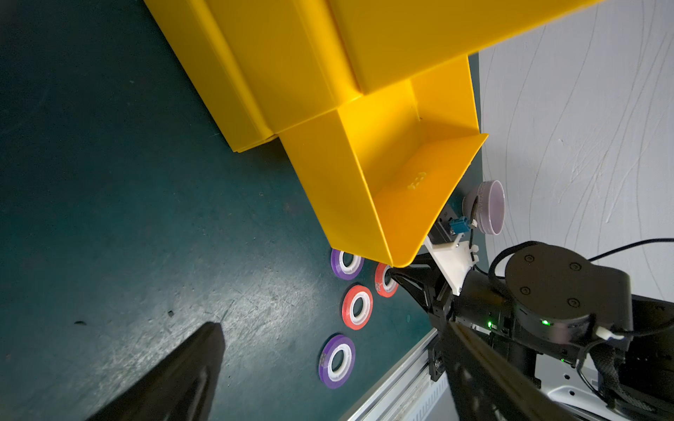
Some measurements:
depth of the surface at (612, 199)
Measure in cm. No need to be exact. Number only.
51
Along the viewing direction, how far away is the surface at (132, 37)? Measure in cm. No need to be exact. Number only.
16
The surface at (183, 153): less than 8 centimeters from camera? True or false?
false
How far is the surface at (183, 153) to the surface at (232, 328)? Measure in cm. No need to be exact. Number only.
14
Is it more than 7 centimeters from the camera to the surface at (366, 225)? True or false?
true
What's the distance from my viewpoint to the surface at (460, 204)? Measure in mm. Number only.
547
